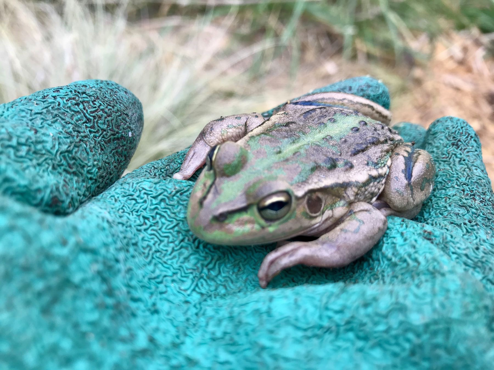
The real width of the frog at 306,181 is roughly 3.6 centimetres.
By my estimate, the frog at 306,181 is 8.8 centimetres from the camera.
